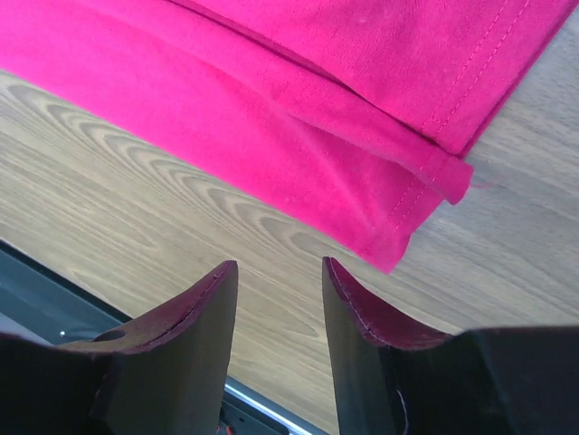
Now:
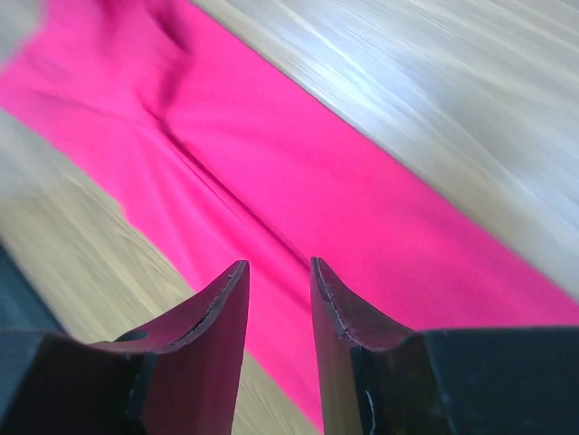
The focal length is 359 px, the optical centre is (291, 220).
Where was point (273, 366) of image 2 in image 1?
[139, 113]
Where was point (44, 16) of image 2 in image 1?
out of view
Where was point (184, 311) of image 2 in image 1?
on the gripper
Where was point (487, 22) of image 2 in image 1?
out of view
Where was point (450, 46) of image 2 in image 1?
out of view
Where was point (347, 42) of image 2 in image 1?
out of view
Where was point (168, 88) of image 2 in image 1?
out of view
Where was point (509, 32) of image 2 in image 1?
out of view
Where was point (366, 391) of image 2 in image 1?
on the gripper
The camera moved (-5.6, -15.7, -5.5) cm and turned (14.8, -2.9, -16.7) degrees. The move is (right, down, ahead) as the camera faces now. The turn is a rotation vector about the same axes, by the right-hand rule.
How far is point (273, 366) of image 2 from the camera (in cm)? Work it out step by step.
In image 1: (139, 113)
Lens distortion: small
Corrected for the turn = (139, 113) rotated by (-14.8, 2.9, 16.7) degrees = (189, 175)
Parallax in y = 175 - 366 = -191 px
Pixels from centre = 175 - 220 = -45 px
Depth = (focal length * move down - pixels from centre * move ahead) / parallax = (359 * (-15.7) - (-45) * (-5.5)) / (-191) = (-5636.3 - 247.5) / (-191) = -5883.8 / (-191) = 30.8 cm
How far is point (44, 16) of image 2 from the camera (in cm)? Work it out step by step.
In image 1: out of view, so can't triangulate
Estimated depth: about 38.9 cm
